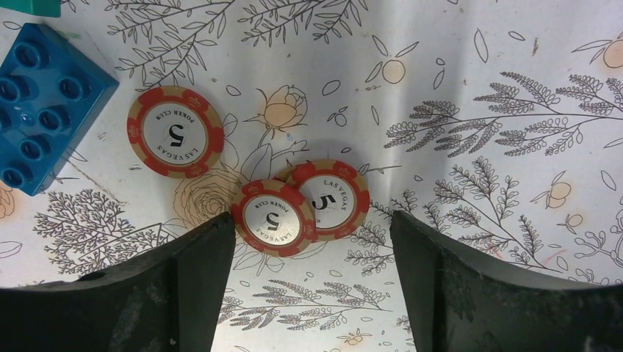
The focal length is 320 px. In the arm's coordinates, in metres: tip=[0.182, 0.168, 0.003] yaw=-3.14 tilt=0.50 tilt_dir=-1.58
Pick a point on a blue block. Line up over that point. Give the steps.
Blue block: pixel (57, 88)
Where the gripper would land: (312, 218)
Error right in the image ≈ -0.093 m
Error up in the image ≈ 0.061 m
Image right, in the arm's axes = (cos(yaw), sin(yaw)) = (cos(-3.14), sin(-3.14)) = (-1.000, -0.002)
Image up, in the arm's axes = (-sin(yaw), cos(yaw)) = (0.002, -1.000)
Move = error right * image right + error up * image up = -0.093 * (-1.000, -0.002) + 0.061 * (0.002, -1.000) = (0.093, -0.061) m
New position = tip + move = (0.182, 0.168) + (0.093, -0.061) = (0.275, 0.107) m
Length of the move = sqrt(0.093^2 + (-0.061)^2) = 0.111 m
Already lined up (within 0.02 m)? 0.111 >= 0.02, so no
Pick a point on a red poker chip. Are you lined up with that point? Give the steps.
Red poker chip: pixel (328, 180)
Where the gripper would land: (312, 218)
Error right in the image ≈ 0.006 m
Error up in the image ≈ 0.022 m
Image right, in the arm's axes = (cos(yaw), sin(yaw)) = (cos(-3.14), sin(-3.14)) = (-1.000, -0.002)
Image up, in the arm's axes = (-sin(yaw), cos(yaw)) = (0.002, -1.000)
Move = error right * image right + error up * image up = 0.006 * (-1.000, -0.002) + 0.022 * (0.002, -1.000) = (-0.006, -0.022) m
New position = tip + move = (0.182, 0.168) + (-0.006, -0.022) = (0.176, 0.146) m
Length of the move = sqrt((-0.006)^2 + (-0.022)^2) = 0.023 m
Lined up (within 0.02 m)? 0.023 >= 0.02, so no
